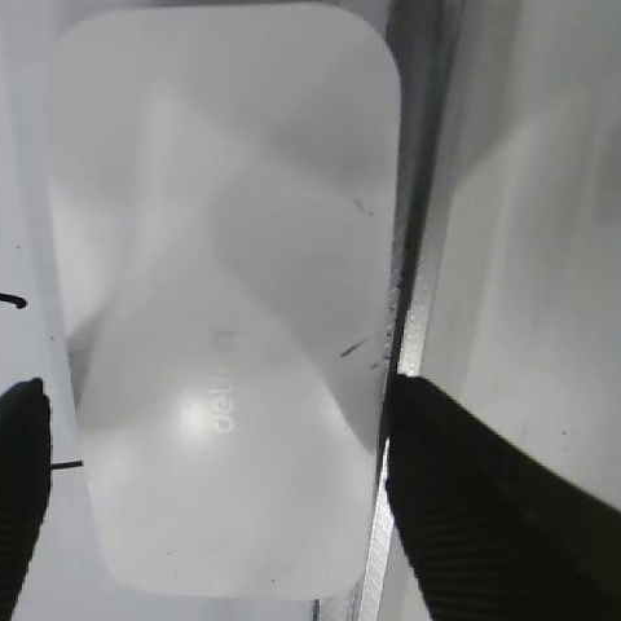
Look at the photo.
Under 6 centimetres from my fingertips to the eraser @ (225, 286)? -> yes
